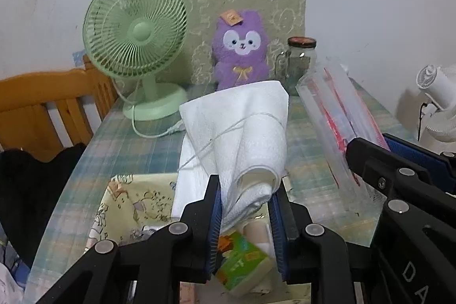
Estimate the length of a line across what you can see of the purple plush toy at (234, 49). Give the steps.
Actual span ~ 14.1 cm
Endpoints: (213, 54), (268, 42)
Span in pixels = sqrt((268 - 213)**2 + (54 - 42)**2) = 56 px
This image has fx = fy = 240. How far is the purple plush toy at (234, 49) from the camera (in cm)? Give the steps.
Distance from the camera = focal length * actual span / span in pixels = 240 * 14.1 / 56 = 60.4 cm
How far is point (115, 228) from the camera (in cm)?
21.3
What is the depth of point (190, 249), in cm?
7.1
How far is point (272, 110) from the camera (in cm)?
12.0
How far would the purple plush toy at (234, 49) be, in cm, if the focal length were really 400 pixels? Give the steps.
Distance from the camera = focal length * actual span / span in pixels = 400 * 14.1 / 56 = 100.7 cm
